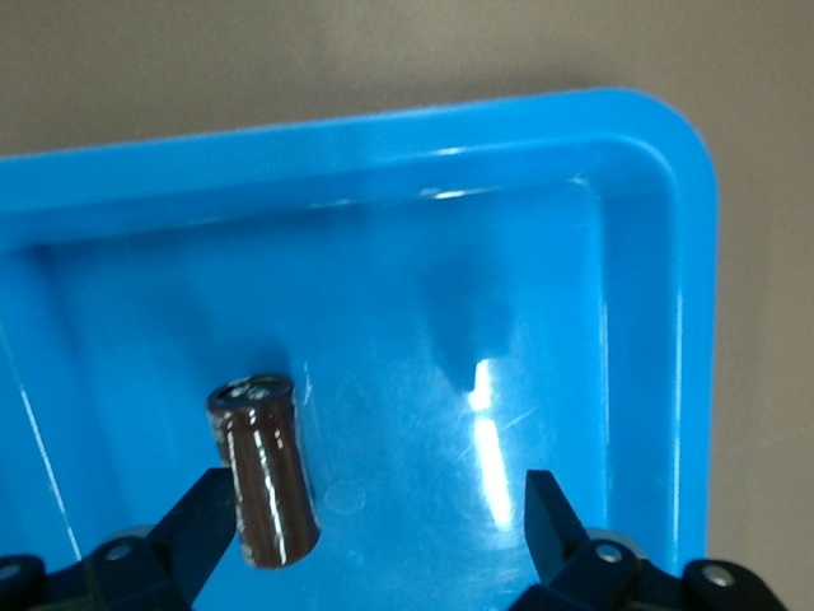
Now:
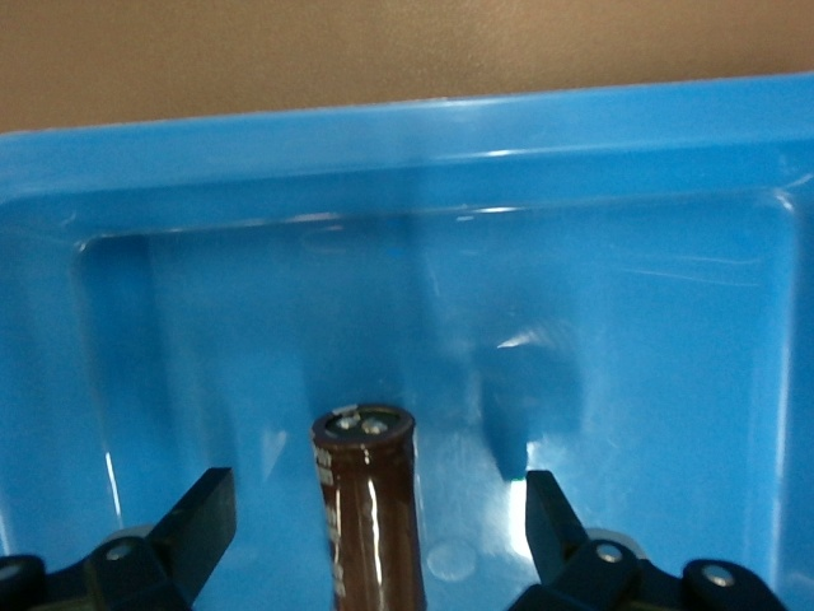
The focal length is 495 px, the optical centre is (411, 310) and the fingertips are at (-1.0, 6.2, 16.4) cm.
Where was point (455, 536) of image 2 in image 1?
[346, 476]
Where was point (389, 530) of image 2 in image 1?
[277, 474]
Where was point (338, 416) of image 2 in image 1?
[231, 387]
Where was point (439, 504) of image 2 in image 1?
[329, 450]
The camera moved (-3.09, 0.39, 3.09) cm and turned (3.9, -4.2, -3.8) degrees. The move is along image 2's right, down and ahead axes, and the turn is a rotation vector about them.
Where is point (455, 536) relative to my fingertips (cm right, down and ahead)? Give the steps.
In image 1: (346, 476)
Lens distortion: small
With the camera's turn undone = (346, 476) rotated by (-3.9, 4.2, 3.8) degrees = (369, 509)
Parallax in x = 369 − 455 = -86 px
Pixels from centre = 369 − 411 = -42 px
Depth = (focal length × move right − pixels from centre × move ahead) ÷ parallax = (495 × (-3.09) − (-42) × 3.09) ÷ (-86) = (-1529.55 − (-129.78)) ÷ (-86) = -1399.77 ÷ (-86) = 16.3 cm
Right of the camera = (x − centre x) × depth ÷ focal length = (455 − 411) × 16.3 ÷ 495 = 1.4 cm
Down from the camera = (y − centre y) × depth ÷ focal length = (536 − 310) × 16.3 ÷ 495 = 7.4 cm
Offset = (right, down, depth) − fingertips = (1.4, 7.4, 16.3) − (-1.0, 6.2, 16.4) = (2.4, 1.2, -0.1) cm
If I closed now, would that point be between the fingertips? maybe
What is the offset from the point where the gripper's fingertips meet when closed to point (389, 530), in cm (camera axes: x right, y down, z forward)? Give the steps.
In image 1: (277, 474)
Lens distortion: small
With the camera's turn undone = (277, 474) rotated by (-3.9, 4.2, 3.8) degrees = (301, 501)
Parallax in x = 301 − 389 = -88 px
Pixels from centre = 301 − 411 = -110 px
Depth = (focal length × move right − pixels from centre × move ahead) ÷ parallax = (495 × (-3.09) − (-110) × 3.09) ÷ (-88) = (-1529.55 − (-339.9)) ÷ (-88) = -1189.65 ÷ (-88) = 13.5 cm
Right of the camera = (x − centre x) × depth ÷ focal length = (389 − 411) × 13.5 ÷ 495 = -0.6 cm
Down from the camera = (y − centre y) × depth ÷ focal length = (530 − 310) × 13.5 ÷ 495 = 6.0 cm
Offset = (right, down, depth) − fingertips = (-0.6, 6.0, 13.5) − (-1.0, 6.2, 16.4) = (0.4, -0.2, -2.9) cm
If I closed now, would that point be between the fingertips? maybe
